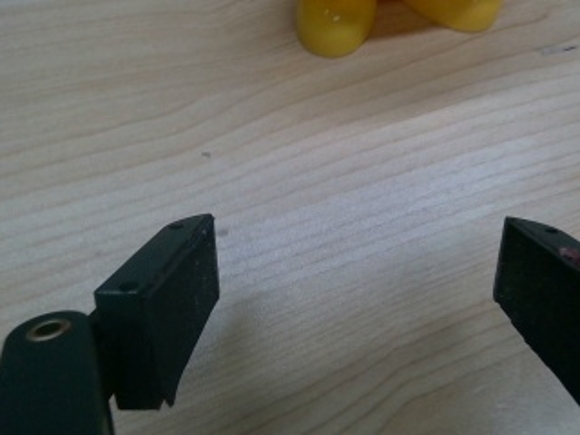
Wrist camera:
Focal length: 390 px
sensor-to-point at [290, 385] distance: 0.105 m
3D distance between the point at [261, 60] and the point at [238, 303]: 0.098 m
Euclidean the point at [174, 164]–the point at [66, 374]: 0.092 m
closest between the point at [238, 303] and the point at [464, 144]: The point at [238, 303]
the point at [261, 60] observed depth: 0.158 m
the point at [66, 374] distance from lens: 0.055 m
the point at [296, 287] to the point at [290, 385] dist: 0.027 m
